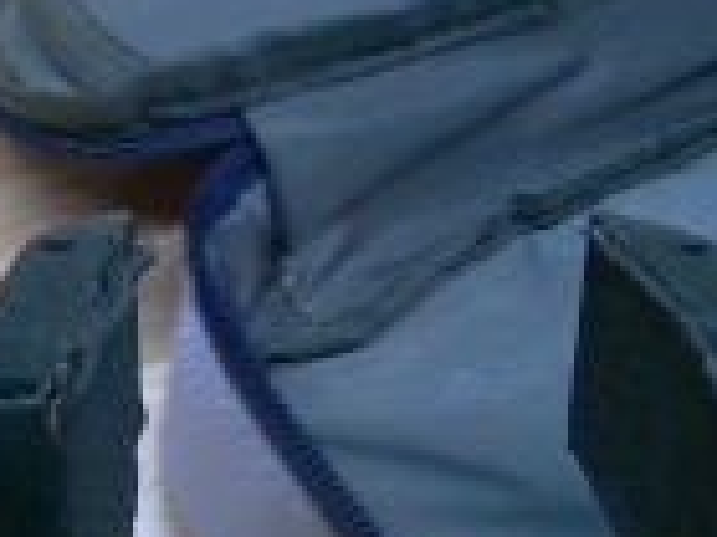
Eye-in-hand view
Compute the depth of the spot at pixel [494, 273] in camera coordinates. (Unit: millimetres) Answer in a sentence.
The camera is separated from the spot at pixel [494, 273] by 200mm.

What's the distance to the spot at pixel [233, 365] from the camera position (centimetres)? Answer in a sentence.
The spot at pixel [233, 365] has a depth from the camera of 13.8cm.

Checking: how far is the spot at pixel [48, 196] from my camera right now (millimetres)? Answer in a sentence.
In camera coordinates, the spot at pixel [48, 196] has a depth of 213mm.

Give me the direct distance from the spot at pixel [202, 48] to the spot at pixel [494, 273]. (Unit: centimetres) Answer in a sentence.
From the spot at pixel [202, 48] to the spot at pixel [494, 273] it is 6.5cm.

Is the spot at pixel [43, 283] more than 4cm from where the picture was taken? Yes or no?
Yes.

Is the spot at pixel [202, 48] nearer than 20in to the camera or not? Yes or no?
Yes.

